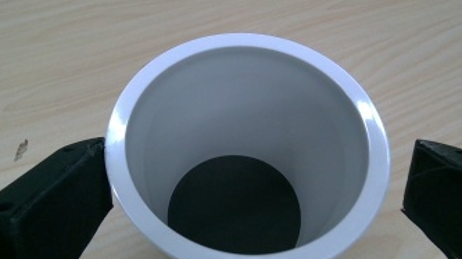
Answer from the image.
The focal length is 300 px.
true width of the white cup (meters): 0.082
